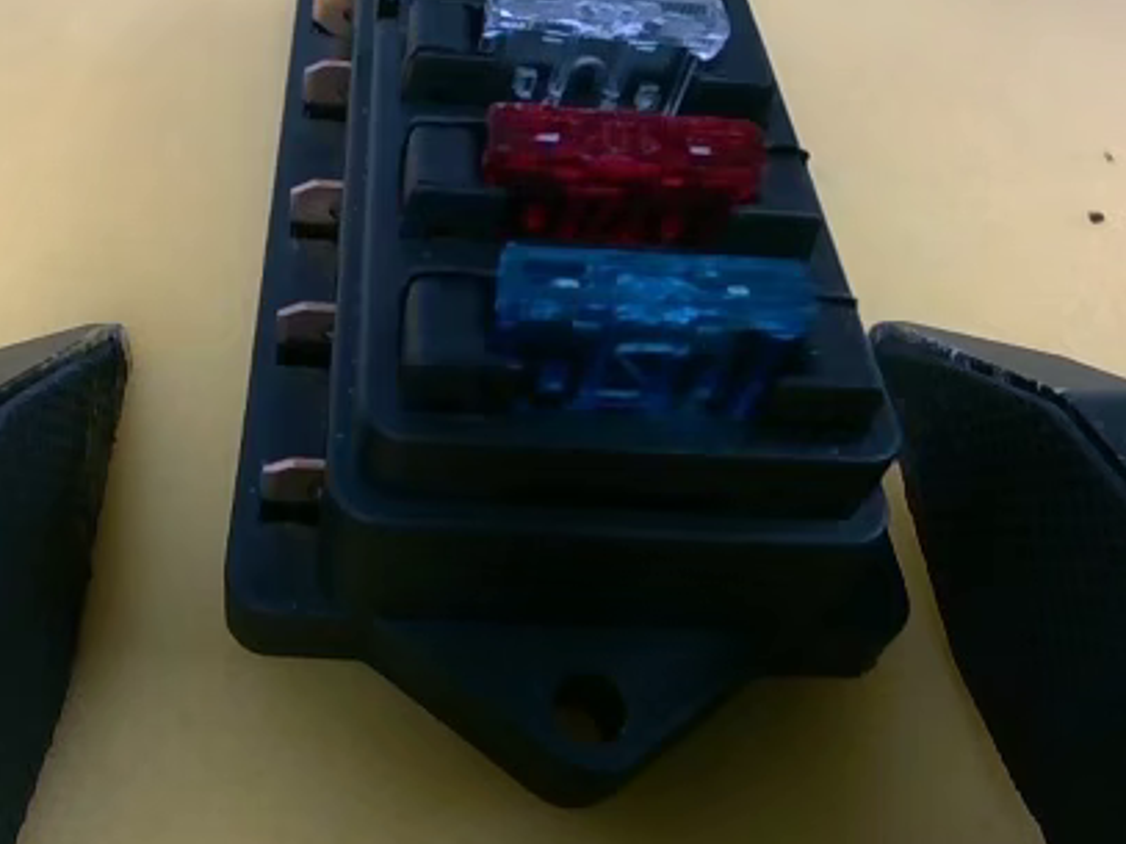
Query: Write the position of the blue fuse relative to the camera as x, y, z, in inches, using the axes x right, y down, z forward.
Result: (0.5, 0.2, 2.9)
